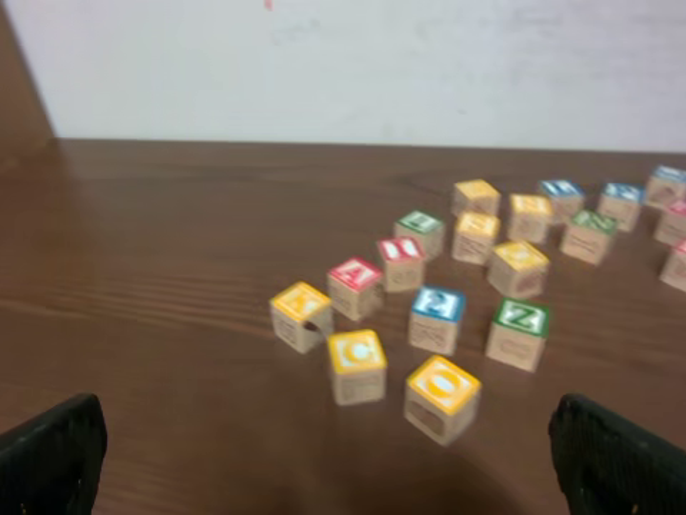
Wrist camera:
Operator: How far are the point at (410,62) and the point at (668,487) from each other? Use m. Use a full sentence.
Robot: The vector from the point at (410,62) to the point at (668,487) has a length of 0.540 metres.
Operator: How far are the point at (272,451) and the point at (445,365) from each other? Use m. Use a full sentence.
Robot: The vector from the point at (272,451) to the point at (445,365) has a length of 0.108 metres.
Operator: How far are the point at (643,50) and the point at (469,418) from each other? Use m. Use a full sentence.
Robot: The vector from the point at (643,50) to the point at (469,418) has a length of 0.460 metres.
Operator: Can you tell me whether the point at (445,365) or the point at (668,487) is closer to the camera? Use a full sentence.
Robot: Measured from the camera, the closer of the point at (445,365) and the point at (668,487) is the point at (668,487).
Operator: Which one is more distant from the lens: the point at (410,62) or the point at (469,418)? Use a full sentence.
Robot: Checking the point at (410,62) against the point at (469,418), the farther from the camera turns out to be the point at (410,62).
